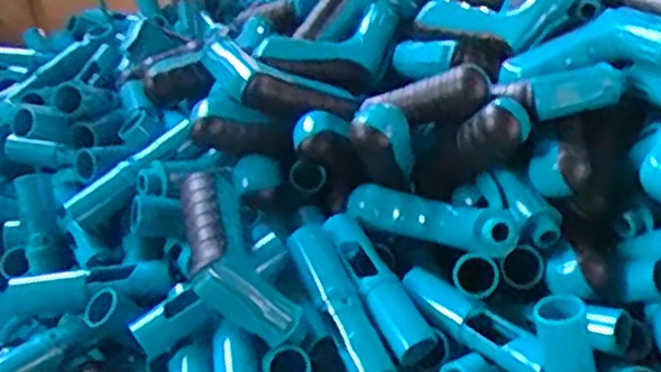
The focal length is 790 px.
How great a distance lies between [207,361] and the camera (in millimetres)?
545

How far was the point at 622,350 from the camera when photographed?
526 mm

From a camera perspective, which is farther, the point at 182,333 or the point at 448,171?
the point at 448,171

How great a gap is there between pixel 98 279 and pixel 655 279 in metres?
0.41

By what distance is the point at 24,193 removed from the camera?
689mm

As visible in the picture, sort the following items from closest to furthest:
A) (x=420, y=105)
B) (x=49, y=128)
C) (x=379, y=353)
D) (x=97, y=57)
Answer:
(x=379, y=353)
(x=420, y=105)
(x=49, y=128)
(x=97, y=57)

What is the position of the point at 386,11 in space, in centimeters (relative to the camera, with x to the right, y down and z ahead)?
(5.2, -16.0, 72.0)

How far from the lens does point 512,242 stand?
1.761 ft

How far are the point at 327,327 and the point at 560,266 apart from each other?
0.17m

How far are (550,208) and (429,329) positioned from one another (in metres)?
0.12

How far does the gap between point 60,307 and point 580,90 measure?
1.435 ft

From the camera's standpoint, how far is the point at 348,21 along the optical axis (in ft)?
2.39

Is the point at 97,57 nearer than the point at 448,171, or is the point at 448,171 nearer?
the point at 448,171

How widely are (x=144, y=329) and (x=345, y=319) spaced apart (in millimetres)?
141

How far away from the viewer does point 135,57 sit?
0.88m

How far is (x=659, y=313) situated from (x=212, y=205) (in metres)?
0.32

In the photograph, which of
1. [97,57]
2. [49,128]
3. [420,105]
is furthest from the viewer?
[97,57]

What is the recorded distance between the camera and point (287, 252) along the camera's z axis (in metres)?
0.58

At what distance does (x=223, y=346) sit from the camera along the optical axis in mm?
554

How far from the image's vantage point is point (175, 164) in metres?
0.65

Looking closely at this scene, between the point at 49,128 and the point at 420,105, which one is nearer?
the point at 420,105

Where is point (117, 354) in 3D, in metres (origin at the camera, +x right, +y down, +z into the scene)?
(-0.165, 0.131, 0.617)

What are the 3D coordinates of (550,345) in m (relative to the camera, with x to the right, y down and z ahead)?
(0.134, 0.097, 0.472)
